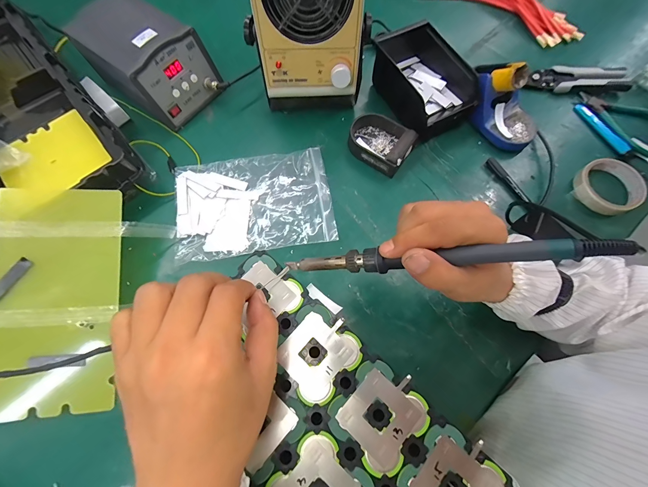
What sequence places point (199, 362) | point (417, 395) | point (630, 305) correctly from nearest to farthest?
1. point (199, 362)
2. point (417, 395)
3. point (630, 305)

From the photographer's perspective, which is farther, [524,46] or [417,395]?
[524,46]

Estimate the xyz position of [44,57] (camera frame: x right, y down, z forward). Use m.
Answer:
(-0.434, -0.289, 0.449)

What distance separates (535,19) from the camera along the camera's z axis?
546 mm

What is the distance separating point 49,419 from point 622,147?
90.7 centimetres

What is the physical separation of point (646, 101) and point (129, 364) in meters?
0.83

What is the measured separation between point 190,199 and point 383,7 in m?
0.53

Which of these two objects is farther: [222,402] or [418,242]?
[418,242]

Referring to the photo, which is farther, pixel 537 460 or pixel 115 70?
pixel 115 70

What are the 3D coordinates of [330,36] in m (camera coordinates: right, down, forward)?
(0.008, -0.279, 0.391)

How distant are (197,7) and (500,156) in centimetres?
65.8

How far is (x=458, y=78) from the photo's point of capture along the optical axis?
1.532ft

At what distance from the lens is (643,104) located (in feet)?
1.68

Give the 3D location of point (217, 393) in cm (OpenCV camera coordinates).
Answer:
(-5.5, 7.8, 15.1)

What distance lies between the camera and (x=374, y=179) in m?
0.46

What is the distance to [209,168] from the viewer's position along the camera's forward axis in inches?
18.19

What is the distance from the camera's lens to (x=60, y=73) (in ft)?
1.44

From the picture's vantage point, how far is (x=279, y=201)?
0.45m

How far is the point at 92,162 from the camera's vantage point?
0.42m

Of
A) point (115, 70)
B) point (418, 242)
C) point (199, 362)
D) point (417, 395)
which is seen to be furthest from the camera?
point (115, 70)

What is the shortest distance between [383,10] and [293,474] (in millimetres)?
744

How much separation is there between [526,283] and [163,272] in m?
0.44

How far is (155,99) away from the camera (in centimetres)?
44.6
